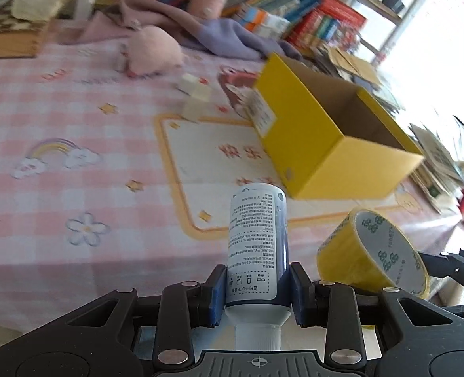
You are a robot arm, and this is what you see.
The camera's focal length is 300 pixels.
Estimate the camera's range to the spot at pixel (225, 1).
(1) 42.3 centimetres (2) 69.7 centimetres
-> 2
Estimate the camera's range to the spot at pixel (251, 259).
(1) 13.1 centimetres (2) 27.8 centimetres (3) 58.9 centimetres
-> 1
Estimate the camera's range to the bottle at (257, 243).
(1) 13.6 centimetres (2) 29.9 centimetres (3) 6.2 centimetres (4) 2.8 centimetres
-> 1
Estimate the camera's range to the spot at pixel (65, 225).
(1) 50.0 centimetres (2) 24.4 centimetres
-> 2
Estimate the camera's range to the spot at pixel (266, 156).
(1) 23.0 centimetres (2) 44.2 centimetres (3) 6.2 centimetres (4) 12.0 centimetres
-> 2
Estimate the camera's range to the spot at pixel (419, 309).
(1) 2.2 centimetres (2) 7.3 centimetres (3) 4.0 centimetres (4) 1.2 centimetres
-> 2
